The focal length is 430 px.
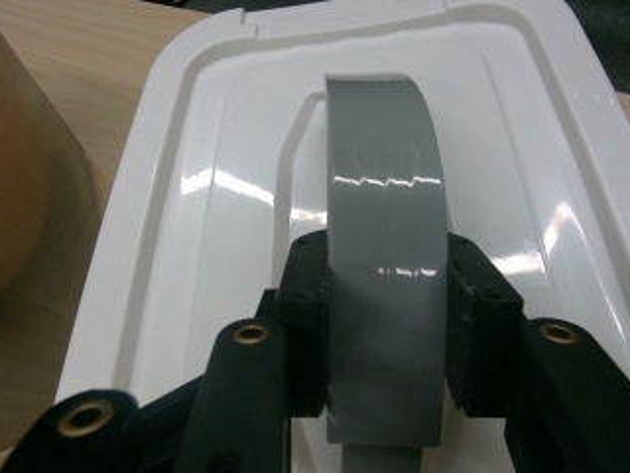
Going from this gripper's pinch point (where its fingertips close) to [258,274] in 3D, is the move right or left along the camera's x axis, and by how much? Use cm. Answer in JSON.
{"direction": "left", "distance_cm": 3.2}

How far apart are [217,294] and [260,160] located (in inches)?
2.23

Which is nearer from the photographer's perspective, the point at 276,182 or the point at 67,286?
the point at 276,182

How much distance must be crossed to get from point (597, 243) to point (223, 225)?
11.1 cm

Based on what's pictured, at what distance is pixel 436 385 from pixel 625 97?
1.037 feet

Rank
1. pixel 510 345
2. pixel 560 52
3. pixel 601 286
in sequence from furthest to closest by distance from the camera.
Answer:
pixel 560 52, pixel 601 286, pixel 510 345

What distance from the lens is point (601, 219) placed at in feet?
0.354

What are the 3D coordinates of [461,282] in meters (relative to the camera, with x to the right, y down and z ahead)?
(0.025, 0.008, 0.072)

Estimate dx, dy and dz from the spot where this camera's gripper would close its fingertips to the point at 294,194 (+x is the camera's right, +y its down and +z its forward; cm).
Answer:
(-2.3, -2.1, 3.5)

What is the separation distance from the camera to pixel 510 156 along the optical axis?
0.135 metres

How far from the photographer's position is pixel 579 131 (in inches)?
4.88

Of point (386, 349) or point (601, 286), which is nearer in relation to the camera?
point (386, 349)

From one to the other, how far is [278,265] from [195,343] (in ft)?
0.104

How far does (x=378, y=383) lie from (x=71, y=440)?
0.048 m

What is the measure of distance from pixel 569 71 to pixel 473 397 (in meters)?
0.124

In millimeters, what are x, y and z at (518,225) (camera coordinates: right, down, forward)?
(58, -3, 119)

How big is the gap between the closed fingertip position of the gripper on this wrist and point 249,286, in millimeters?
39

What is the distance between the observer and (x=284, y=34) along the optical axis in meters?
0.181

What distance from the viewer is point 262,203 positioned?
0.483 feet

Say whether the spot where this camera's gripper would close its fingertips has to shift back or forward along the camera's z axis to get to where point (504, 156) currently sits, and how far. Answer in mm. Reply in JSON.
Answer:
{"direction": "forward", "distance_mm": 24}

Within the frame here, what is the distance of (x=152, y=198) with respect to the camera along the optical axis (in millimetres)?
153

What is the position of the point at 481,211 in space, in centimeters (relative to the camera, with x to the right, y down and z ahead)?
(5.0, -0.7, 12.5)

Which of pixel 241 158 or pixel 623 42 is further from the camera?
pixel 623 42

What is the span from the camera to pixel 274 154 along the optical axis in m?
0.161

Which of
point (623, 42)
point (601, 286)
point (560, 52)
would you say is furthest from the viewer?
point (623, 42)

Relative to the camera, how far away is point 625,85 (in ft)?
3.697

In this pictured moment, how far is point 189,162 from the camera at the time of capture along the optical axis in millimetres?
167
